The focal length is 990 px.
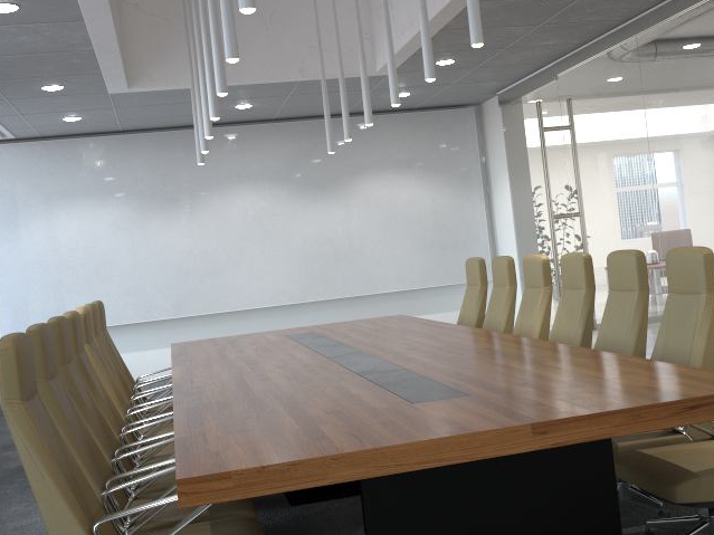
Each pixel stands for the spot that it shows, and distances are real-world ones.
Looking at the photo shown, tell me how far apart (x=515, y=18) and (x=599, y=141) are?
2.18 metres

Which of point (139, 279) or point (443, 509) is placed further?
point (139, 279)

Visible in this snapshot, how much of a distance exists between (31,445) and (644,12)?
7.14 m

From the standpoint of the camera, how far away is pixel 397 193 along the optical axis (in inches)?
543

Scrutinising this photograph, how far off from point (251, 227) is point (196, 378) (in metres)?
7.16

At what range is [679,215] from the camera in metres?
8.90

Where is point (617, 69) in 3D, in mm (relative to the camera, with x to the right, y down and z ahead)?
(2612, -1984, 9776)

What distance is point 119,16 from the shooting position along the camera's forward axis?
9.57m

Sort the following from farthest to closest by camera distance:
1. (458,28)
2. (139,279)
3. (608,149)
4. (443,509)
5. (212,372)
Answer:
(139,279), (608,149), (458,28), (212,372), (443,509)

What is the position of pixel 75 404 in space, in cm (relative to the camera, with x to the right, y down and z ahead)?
(-150, 73, 541)

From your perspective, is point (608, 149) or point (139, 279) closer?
point (608, 149)

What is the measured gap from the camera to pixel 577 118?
35.6ft

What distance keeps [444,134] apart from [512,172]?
4.35 ft

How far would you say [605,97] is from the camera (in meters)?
10.1

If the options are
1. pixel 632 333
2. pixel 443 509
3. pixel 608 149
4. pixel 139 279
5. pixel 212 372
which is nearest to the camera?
pixel 443 509

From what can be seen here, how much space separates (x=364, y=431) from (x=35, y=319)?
9.99 meters

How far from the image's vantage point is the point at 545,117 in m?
11.7

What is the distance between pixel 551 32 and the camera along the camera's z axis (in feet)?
31.3

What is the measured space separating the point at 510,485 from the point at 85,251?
10174 mm

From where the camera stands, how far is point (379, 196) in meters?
13.7

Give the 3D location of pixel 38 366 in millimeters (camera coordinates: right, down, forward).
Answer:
(-1455, 454, 4635)

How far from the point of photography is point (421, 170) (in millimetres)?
13856

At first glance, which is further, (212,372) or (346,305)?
(346,305)
